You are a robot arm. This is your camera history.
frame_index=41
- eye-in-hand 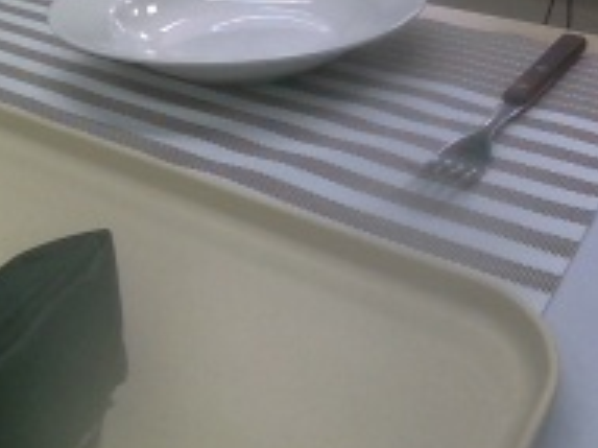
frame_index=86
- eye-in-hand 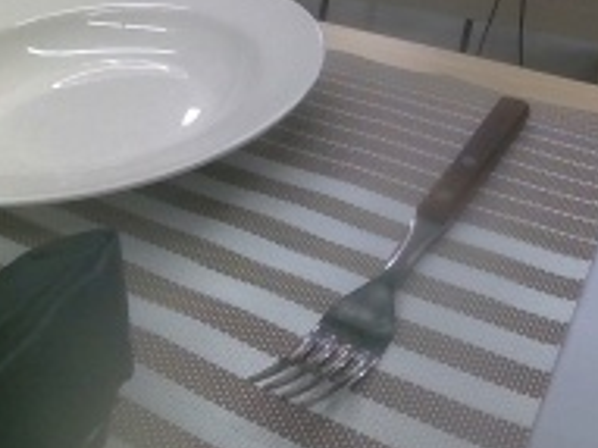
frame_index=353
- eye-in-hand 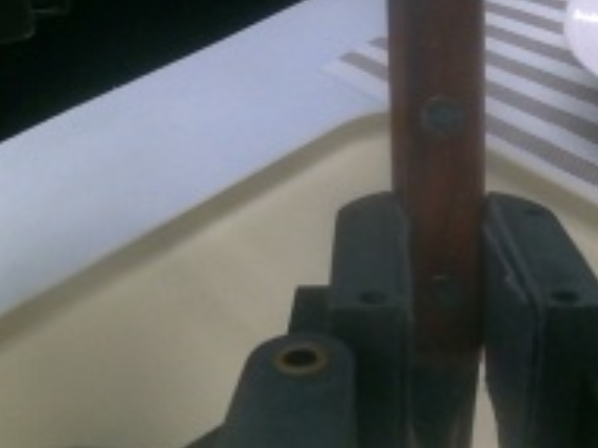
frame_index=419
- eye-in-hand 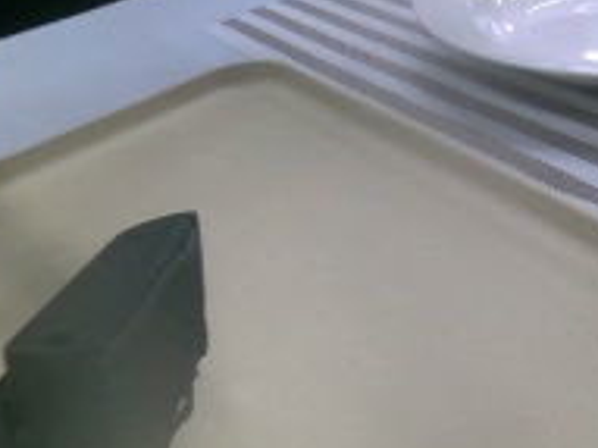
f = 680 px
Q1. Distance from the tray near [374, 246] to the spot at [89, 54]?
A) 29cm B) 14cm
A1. A

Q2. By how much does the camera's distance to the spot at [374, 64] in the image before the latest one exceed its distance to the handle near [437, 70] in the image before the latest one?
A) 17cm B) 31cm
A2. B

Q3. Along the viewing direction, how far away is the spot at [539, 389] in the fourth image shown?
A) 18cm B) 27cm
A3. A

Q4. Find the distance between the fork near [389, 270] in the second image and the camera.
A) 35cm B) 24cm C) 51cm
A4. B

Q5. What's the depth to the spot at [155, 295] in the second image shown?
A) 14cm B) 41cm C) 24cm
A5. C

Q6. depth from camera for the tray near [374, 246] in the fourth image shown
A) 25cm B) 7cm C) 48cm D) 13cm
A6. A

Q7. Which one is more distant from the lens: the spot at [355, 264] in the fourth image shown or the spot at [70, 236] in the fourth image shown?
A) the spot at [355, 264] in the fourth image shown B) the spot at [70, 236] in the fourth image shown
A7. B

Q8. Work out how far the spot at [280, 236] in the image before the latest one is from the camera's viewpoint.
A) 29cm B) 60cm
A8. A

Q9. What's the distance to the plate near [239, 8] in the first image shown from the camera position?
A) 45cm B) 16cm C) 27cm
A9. A

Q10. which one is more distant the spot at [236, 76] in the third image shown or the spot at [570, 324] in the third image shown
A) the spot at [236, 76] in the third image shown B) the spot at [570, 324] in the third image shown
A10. A

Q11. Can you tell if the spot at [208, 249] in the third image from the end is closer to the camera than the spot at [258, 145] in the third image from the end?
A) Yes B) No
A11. A

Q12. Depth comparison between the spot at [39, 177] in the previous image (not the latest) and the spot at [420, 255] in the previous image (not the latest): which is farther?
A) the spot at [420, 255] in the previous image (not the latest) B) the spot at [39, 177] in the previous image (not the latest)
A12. B

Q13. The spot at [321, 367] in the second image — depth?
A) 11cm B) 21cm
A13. B

